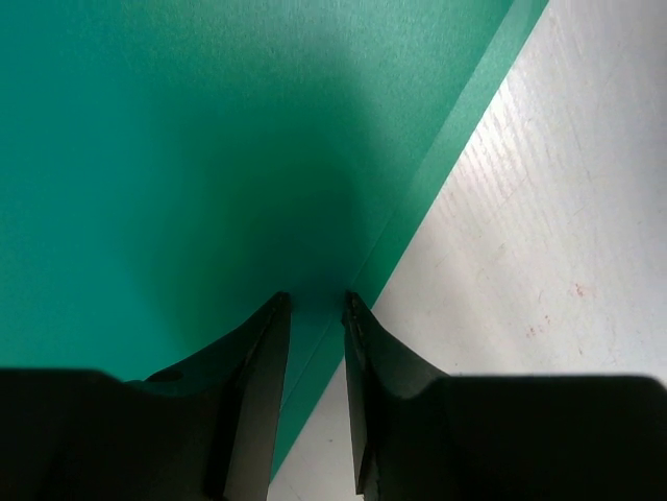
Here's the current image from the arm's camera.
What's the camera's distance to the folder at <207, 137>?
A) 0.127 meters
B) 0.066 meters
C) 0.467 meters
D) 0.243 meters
A) 0.127 meters

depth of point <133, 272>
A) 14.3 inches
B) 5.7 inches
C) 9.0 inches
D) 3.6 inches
B) 5.7 inches

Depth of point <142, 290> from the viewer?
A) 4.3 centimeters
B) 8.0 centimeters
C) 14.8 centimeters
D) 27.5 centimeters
C) 14.8 centimeters

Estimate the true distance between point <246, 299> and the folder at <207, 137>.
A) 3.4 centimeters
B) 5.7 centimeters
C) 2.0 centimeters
B) 5.7 centimeters

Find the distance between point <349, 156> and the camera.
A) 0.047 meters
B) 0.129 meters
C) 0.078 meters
B) 0.129 meters

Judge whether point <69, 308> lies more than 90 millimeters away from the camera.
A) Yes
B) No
A) Yes

